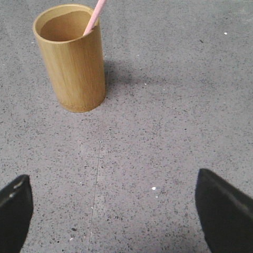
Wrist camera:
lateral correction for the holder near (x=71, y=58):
Left
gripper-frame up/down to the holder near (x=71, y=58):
0.03 m up
